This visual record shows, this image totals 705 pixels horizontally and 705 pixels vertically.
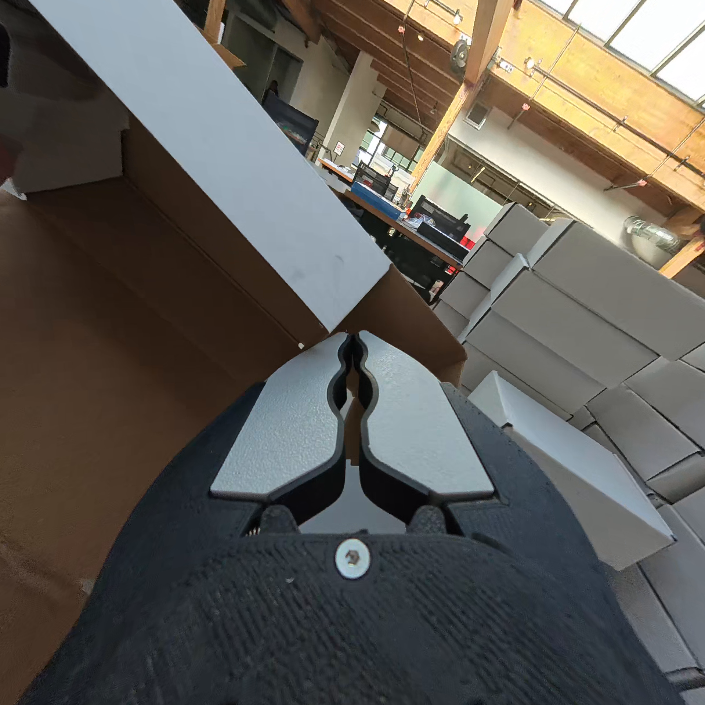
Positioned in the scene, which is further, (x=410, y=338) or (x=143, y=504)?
(x=410, y=338)

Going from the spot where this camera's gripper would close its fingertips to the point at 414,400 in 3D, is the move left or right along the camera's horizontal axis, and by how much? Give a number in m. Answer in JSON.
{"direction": "right", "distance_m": 0.018}

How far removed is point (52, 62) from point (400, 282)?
0.143 metres

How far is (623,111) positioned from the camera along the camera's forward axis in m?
4.719

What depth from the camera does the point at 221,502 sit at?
0.204ft

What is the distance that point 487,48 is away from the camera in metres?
4.049

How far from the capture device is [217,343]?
16.1cm

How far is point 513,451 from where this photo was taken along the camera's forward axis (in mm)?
73

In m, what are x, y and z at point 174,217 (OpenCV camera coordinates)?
(-0.102, -0.078, 0.170)

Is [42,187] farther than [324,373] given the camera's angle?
Yes

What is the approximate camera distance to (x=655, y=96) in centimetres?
458.2

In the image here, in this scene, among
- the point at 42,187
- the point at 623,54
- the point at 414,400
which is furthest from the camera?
the point at 623,54

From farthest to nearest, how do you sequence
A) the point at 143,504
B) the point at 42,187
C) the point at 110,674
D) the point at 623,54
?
the point at 623,54 > the point at 42,187 > the point at 143,504 > the point at 110,674

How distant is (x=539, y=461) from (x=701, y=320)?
0.191 m

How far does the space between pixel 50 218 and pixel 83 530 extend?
14.4 centimetres

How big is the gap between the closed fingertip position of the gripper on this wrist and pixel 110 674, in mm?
121

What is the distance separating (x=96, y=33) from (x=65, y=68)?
0.124ft

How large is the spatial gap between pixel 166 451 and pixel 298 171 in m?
0.125

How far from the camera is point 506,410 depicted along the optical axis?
258 mm

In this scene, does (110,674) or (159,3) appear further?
(159,3)

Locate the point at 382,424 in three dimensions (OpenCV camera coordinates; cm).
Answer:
(0.8, 1.9, 8.0)

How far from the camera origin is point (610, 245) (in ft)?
0.861

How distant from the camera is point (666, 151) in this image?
180.89 inches

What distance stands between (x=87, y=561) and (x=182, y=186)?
0.163 m

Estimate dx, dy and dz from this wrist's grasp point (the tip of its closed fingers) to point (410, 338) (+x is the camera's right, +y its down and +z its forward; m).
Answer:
(0.032, 0.000, 0.019)

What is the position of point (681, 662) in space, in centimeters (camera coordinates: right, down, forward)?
(24.3, 22.9, 21.9)

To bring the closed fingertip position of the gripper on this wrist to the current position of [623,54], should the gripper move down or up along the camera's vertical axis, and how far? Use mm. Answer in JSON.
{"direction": "up", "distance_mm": 4588}
